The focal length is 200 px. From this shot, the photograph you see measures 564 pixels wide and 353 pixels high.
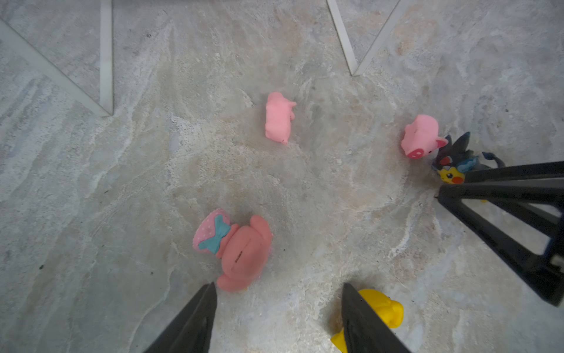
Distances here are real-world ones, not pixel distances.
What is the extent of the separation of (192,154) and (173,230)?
72 mm

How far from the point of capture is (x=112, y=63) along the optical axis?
217 millimetres

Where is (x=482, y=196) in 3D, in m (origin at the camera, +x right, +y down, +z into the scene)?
(0.143, 0.011, 0.137)

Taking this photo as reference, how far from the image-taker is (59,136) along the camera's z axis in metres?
0.195

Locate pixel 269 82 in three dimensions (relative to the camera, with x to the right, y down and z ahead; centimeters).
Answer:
(-1.0, -10.7, 23.1)

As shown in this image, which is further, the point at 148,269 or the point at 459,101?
the point at 459,101

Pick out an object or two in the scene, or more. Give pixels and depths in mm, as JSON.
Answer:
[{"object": "pink blue-bowed rubbery figurine", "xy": [244, 253], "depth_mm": 148}]

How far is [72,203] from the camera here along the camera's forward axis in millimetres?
182

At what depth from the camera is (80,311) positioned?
0.163 m

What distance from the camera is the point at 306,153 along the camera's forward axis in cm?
21.4

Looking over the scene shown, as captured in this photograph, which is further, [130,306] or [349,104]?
[349,104]

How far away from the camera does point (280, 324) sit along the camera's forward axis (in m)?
0.174

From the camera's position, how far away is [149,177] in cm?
19.3

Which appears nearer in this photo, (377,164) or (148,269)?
(148,269)

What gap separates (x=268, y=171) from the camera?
20.6 cm

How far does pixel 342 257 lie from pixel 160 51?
29.1cm

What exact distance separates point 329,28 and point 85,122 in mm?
300

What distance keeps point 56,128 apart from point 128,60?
97 mm
